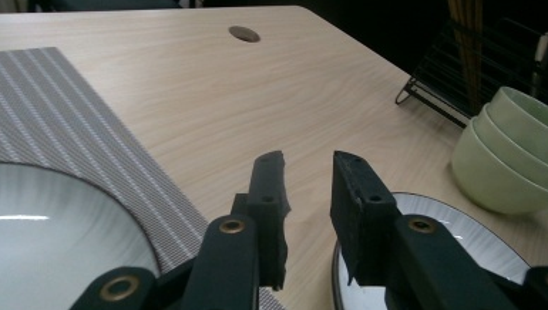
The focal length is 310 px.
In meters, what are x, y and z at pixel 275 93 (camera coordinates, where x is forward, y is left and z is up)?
(0.376, -0.002, 0.075)

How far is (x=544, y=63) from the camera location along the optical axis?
335 mm

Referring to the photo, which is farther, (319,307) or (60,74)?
(60,74)

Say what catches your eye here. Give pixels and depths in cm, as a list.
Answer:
- bowls (515,150): 27.9 cm
- mat plate (40,249): 16.8 cm

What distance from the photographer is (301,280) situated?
0.213 meters

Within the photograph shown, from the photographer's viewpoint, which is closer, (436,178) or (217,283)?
(217,283)

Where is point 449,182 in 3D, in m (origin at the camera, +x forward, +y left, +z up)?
(0.358, -0.206, -0.033)

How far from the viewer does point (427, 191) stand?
0.333 m

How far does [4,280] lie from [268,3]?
5.178 feet

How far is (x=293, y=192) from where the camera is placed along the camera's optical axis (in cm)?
27.0

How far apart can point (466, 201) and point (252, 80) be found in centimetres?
28.5

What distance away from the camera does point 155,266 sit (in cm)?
15.9

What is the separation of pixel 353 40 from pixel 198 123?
1.420 feet

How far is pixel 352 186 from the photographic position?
0.084 metres

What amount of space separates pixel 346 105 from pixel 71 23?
1.109ft

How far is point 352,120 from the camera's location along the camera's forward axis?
1.275 feet

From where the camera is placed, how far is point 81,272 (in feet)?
0.545

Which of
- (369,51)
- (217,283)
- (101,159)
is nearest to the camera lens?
(217,283)
